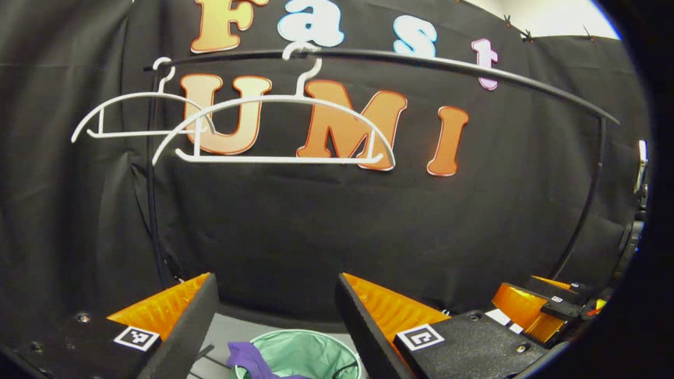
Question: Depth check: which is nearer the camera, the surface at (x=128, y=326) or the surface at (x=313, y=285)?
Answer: The surface at (x=128, y=326).

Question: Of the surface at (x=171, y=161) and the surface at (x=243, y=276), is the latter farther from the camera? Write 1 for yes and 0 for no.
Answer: 1

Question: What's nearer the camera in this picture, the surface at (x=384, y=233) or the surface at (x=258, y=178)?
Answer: The surface at (x=258, y=178).

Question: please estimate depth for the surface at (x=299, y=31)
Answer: Approx. 24.9 in.

